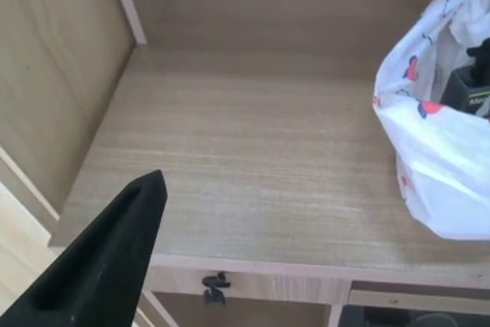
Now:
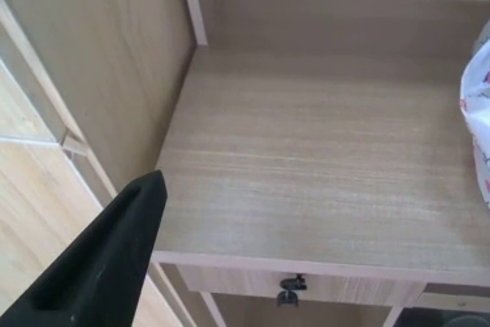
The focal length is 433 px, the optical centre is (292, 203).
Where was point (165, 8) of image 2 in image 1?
[95, 7]
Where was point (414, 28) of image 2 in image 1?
[356, 26]
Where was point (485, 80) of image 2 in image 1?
[404, 76]
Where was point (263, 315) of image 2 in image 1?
[225, 315]
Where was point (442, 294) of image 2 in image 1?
[372, 292]
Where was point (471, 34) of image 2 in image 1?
hidden
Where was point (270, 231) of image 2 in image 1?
[188, 229]
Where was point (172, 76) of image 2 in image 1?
[107, 75]
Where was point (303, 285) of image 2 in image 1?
[226, 283]
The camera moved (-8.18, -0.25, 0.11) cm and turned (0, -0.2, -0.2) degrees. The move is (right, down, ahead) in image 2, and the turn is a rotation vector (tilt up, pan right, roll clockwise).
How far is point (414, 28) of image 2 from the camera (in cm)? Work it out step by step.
In image 1: (356, 26)
Lens distortion: small
Without the rotation = (356, 26) rotated by (0, 0.2, 0.2) degrees = (358, 26)
Shift in x = 358 − 414 = -56 px
Pixels from centre = 358 − 292 = 66 px
Depth = (focal length × move right − pixels from centre × move ahead) ÷ shift = (433 × (-8.18) − 66 × 0.11) ÷ (-56) = (-3541.94 − 7.26) ÷ (-56) = -3549.2 ÷ (-56) = 63.4 cm
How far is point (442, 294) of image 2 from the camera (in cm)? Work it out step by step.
In image 1: (372, 292)
Lens distortion: small
Without the rotation = (372, 292) rotated by (0, 0.2, 0.2) degrees = (373, 292)
Shift in x = 373 − 442 = -69 px
Pixels from centre = 373 − 292 = 81 px
Depth = (focal length × move right − pixels from centre × move ahead) ÷ shift = (433 × (-8.18) − 81 × 0.11) ÷ (-69) = (-3541.94 − 8.91) ÷ (-69) = -3550.85 ÷ (-69) = 51.5 cm
